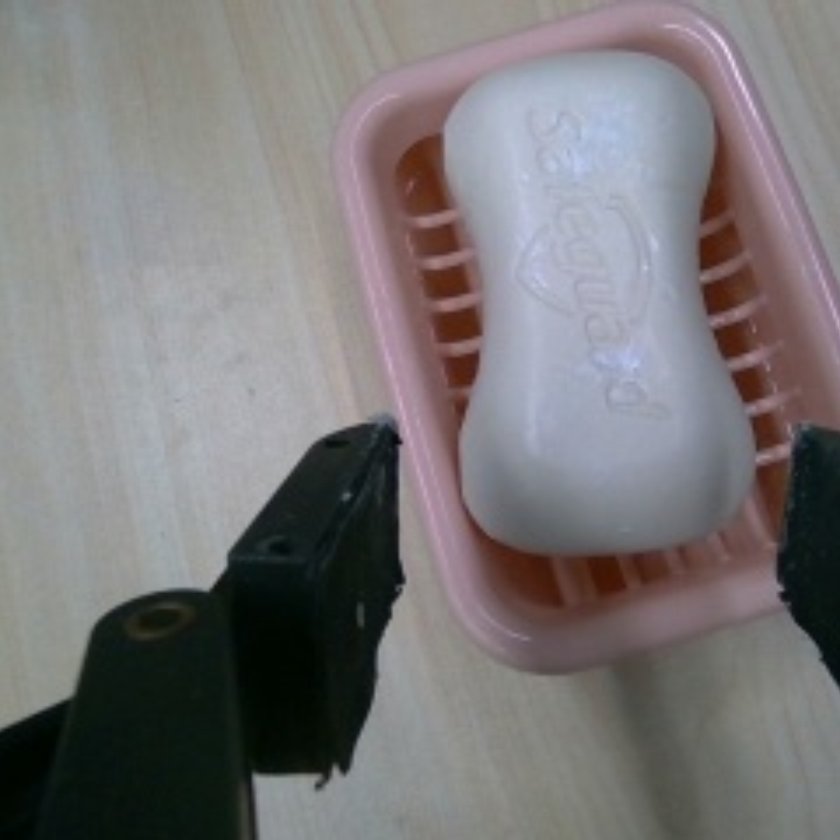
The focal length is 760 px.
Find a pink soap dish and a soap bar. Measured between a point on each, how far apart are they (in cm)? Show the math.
Pink soap dish: pixel (558, 614), depth ≈ 13.4 cm
Soap bar: pixel (607, 442), depth ≈ 12.2 cm
Difference in the image plane ≈ 3.2 cm
Depth difference = 13.4 - 12.2 = 1.2 cm
Distance = √(difference in the image plane² + depth difference²) = √(3.2² + 1.2²) = 3.4 cm
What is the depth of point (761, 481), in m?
0.16
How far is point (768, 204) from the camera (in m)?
0.15
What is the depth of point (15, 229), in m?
0.19
